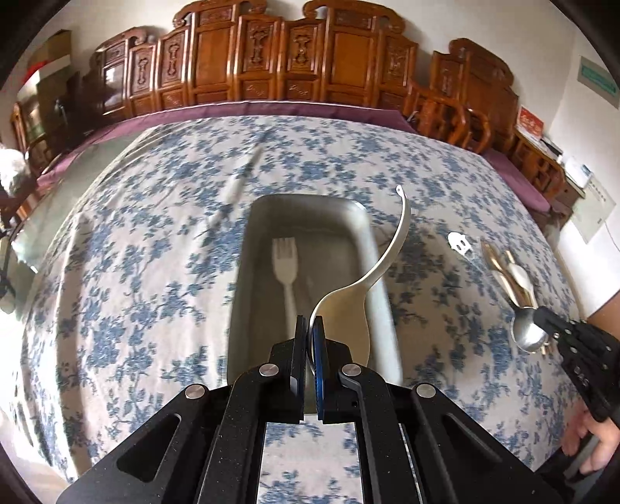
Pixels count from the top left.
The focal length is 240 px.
- What's the camera depth reading for the surface at [348, 135]? (Unit: centimetres) Roughly is fine.
- 49 cm
- I need to know which is nearer the camera, the surface at [471, 182] or the surface at [484, 391].
- the surface at [484, 391]
- How far from the camera would you say the surface at [316, 427] is? (Unit: centimetres) Roughly is fine.
- 16 cm
- I'd like to know the distance between the surface at [471, 182] and the surface at [484, 391]. (Unit: centimetres) Roughly is fine.
- 47 cm
- Estimate how far from the lens the surface at [264, 258] is. (Unit: centimetres) Roughly is fine.
- 26 cm
- The surface at [372, 380] vs the surface at [209, 385]: is the first one farther from the camera?
- nope
